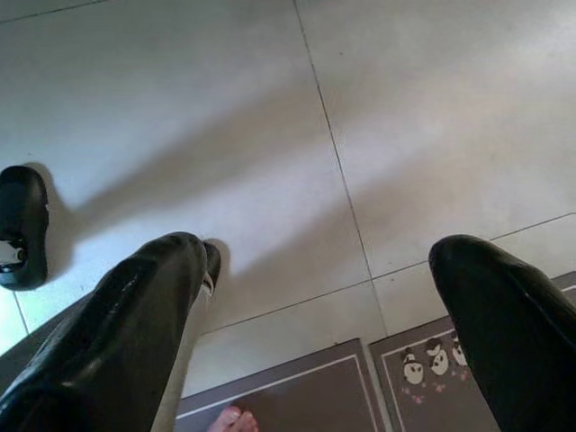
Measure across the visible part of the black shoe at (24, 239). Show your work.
Real size ≈ 19.2 cm
Edge pixels: (24, 166), (24, 289)
Size in pixels = 289 - 166 = 123 px
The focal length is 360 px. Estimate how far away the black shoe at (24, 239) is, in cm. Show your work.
Depth = focal length * real size / size in pixels = 360 * 19.2 / 123 = 56.2 cm
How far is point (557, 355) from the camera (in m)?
0.063
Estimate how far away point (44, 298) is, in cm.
60.7
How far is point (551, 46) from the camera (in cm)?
70.7
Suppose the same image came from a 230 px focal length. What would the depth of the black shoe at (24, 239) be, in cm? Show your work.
Depth = focal length * real size / size in pixels = 230 * 19.2 / 123 = 35.9 cm
